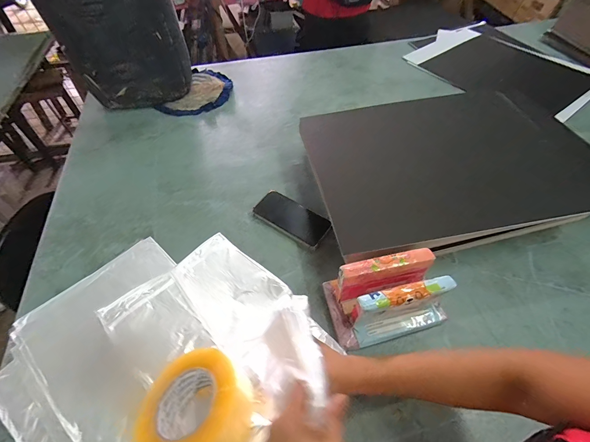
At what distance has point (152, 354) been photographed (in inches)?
17.74

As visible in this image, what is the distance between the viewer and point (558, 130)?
0.66m

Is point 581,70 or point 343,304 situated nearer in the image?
point 343,304

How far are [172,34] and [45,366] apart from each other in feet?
2.68

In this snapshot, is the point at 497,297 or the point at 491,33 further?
the point at 491,33

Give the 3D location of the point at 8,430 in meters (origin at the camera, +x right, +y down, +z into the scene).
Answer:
(-0.414, 0.304, 0.428)

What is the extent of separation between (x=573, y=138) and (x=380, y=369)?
0.68m

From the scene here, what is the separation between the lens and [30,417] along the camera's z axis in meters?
0.44

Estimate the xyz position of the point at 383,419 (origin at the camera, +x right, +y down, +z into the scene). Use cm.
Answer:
(13.2, 29.7, 44.2)

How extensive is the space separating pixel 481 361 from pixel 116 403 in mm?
492

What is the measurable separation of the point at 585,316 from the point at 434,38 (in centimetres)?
108.5

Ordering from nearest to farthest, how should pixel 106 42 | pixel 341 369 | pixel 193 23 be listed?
pixel 341 369, pixel 106 42, pixel 193 23

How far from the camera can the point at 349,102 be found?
0.87 m

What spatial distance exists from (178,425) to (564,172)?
2.873 feet

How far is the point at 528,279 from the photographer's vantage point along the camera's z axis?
575 mm

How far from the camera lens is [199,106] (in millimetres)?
896

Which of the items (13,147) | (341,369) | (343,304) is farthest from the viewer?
(13,147)

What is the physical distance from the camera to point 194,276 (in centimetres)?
54.6

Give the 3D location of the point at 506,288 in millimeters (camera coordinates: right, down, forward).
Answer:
(404, 129, 565)

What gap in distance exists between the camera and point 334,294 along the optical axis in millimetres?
526

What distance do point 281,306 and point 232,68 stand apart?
0.89 meters

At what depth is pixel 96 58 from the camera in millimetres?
764
